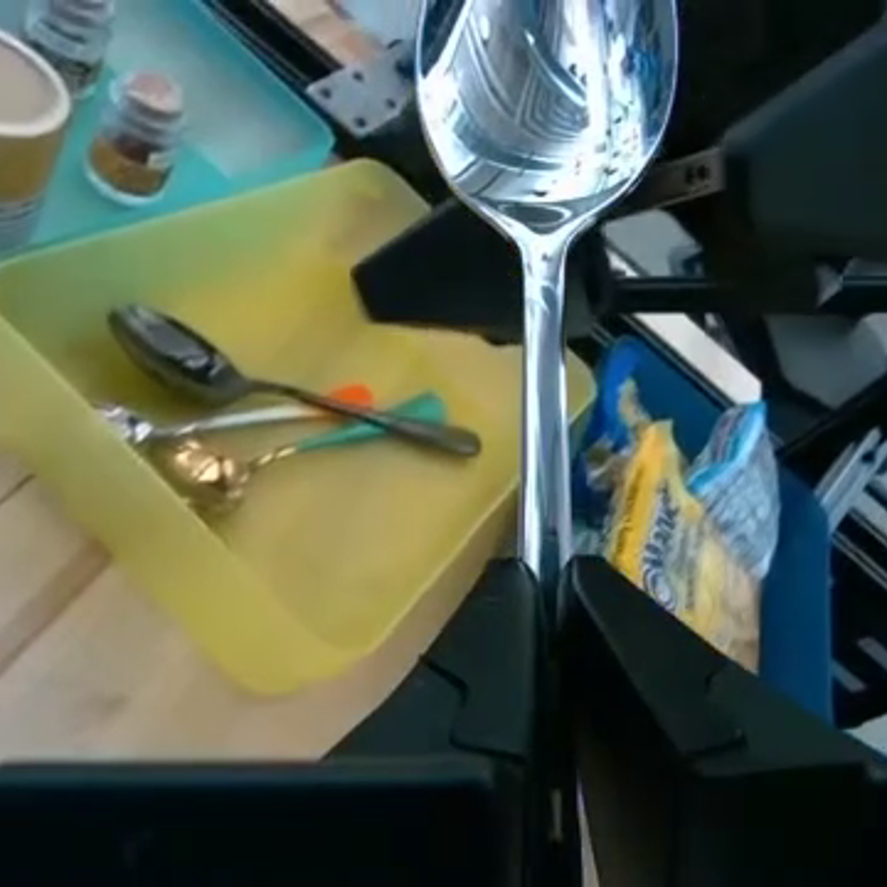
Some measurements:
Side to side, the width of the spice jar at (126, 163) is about 36 mm.
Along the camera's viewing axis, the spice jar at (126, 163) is 390 mm out.
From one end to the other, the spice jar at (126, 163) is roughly 65 mm.
